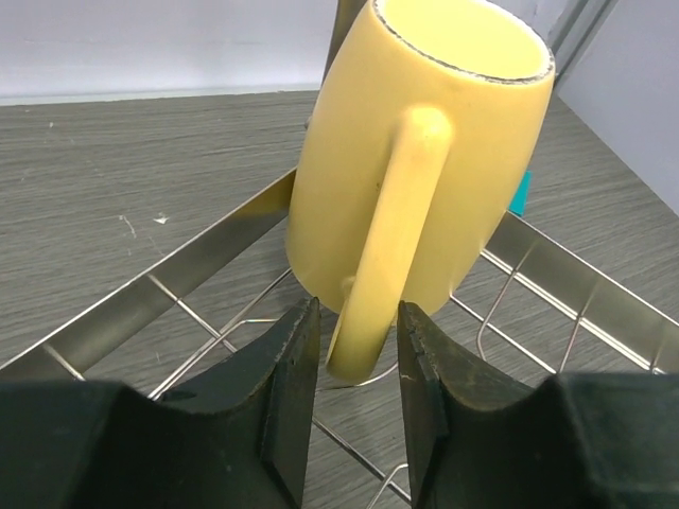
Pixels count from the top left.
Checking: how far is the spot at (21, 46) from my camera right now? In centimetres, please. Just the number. 29.2
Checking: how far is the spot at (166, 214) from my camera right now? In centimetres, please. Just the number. 25.9
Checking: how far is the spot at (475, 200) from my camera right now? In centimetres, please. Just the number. 13.9
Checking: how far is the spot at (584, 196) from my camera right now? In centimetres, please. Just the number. 35.9
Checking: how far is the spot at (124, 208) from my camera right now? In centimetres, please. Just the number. 25.6
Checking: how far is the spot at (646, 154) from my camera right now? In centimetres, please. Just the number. 42.3
